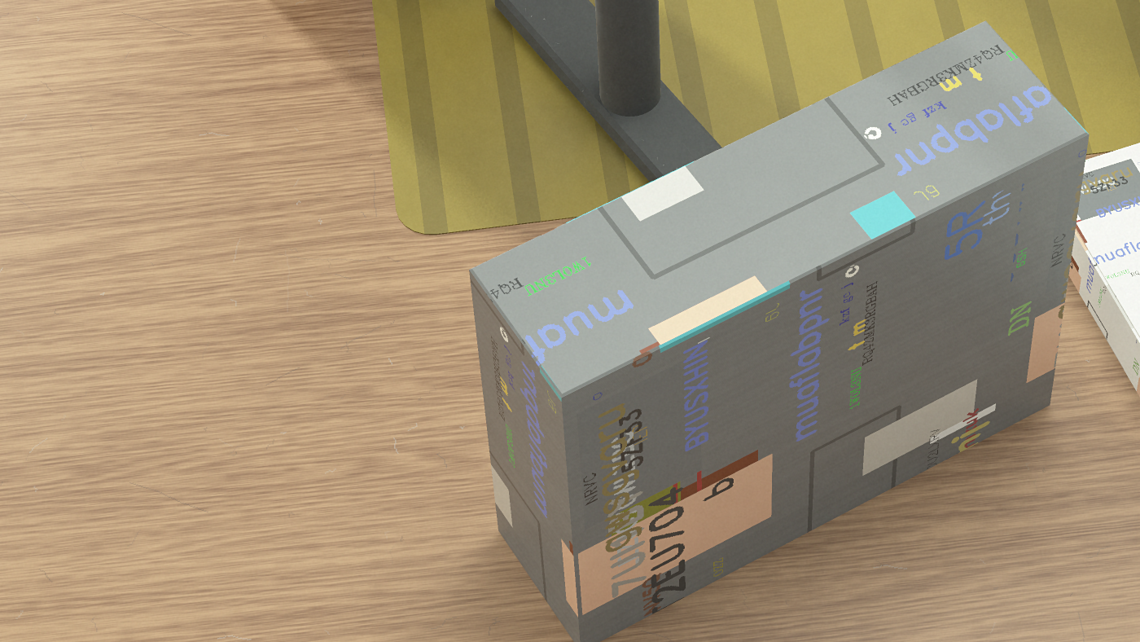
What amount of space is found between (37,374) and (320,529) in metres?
0.135

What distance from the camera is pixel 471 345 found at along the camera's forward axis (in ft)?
3.890

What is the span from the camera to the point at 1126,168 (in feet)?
3.898

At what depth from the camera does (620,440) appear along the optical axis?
3.321 ft

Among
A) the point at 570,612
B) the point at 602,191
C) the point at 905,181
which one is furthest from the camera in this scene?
the point at 602,191

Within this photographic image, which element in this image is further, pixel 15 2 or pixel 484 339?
pixel 15 2

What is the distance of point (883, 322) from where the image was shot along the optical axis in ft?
3.435

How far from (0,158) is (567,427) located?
14.33 inches

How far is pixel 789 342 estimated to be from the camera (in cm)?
102.4

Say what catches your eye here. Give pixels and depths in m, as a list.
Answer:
- box (778,330): 1.015 m

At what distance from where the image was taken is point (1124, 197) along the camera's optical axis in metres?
1.180

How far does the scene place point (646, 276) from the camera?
3.285ft

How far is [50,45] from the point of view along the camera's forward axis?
1288mm

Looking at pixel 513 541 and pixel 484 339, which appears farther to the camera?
pixel 513 541

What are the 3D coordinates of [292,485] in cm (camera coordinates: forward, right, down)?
(115.0, -10.4, 6.2)

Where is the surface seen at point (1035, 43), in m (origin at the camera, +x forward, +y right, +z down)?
(1.264, 0.191, -0.114)

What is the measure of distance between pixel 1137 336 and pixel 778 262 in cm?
20.1

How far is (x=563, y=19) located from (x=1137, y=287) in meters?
0.268
